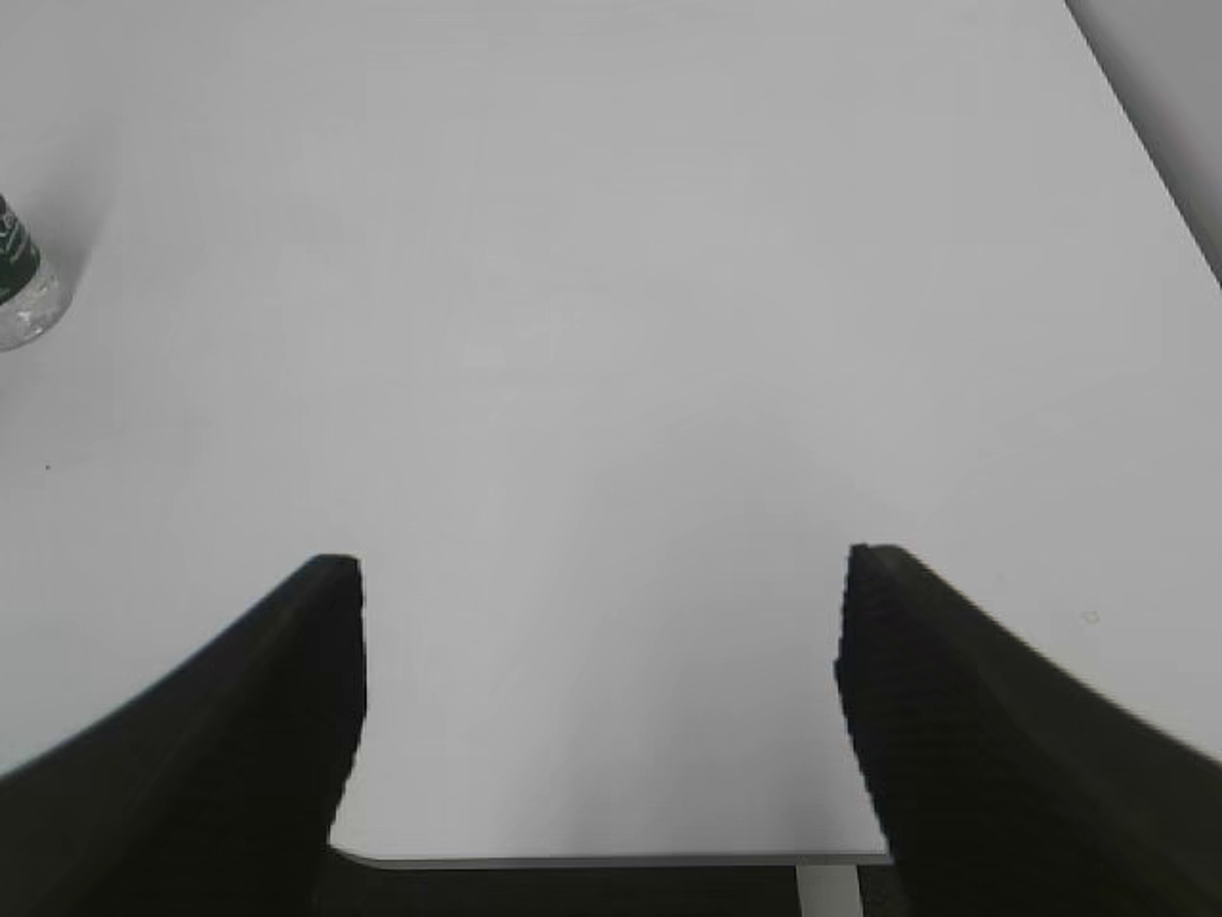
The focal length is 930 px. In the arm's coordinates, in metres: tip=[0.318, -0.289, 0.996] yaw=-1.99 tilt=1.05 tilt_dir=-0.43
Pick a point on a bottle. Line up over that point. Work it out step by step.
Bottle: at (31, 291)
Where the gripper would land: (584, 910)
Offset right in the picture ≈ -0.251 m
Offset up in the picture ≈ 0.255 m
Picture right, in the arm's axes = (cos(yaw), sin(yaw)) = (cos(-1.99), sin(-1.99)) = (-0.407, -0.913)
Picture up, in the arm's axes = (-sin(yaw), cos(yaw)) = (0.913, -0.407)
Move = offset right * picture right + offset up * picture up = -0.251 * (-0.407, -0.913) + 0.255 * (0.913, -0.407) = (0.335, 0.125) m
New position = tip + move = (0.318, -0.289) + (0.335, 0.125) = (0.653, -0.164) m
Length of the move = sqrt(0.335^2 + 0.125^2) = 0.358 m
Lined up already (within 0.02 m)? 0.358 >= 0.02, so no
